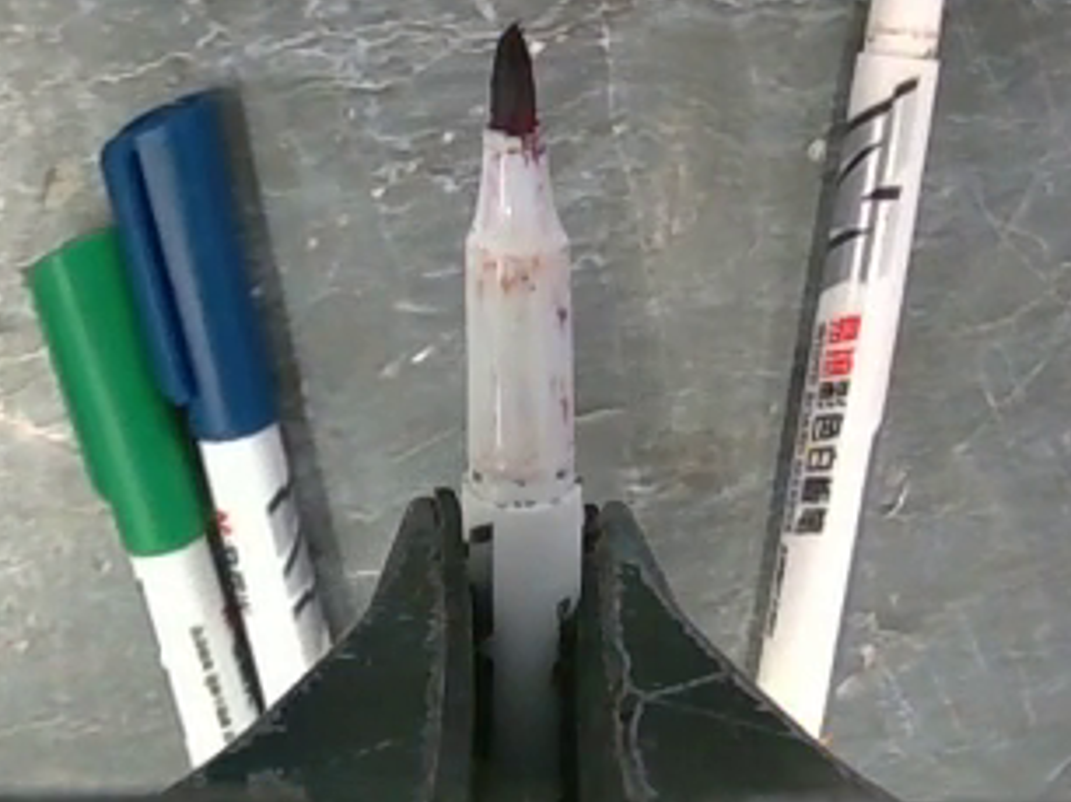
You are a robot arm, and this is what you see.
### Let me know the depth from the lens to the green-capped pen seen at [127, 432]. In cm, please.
17.0 cm

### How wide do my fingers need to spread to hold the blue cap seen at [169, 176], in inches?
0.5 in

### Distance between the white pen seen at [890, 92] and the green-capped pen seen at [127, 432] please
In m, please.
0.102 m

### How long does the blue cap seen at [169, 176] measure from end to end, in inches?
1.6 in

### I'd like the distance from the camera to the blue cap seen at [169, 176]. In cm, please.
16.1 cm

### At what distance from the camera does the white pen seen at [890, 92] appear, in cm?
16.4 cm

